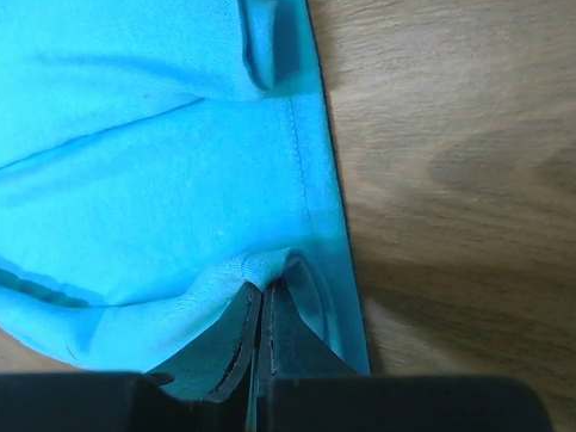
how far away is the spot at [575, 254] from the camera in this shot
106 millimetres
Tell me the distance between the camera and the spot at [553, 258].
109 millimetres
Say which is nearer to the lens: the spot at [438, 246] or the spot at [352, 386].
the spot at [352, 386]
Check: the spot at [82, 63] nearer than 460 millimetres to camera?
yes
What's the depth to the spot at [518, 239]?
113 millimetres
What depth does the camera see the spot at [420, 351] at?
140 millimetres
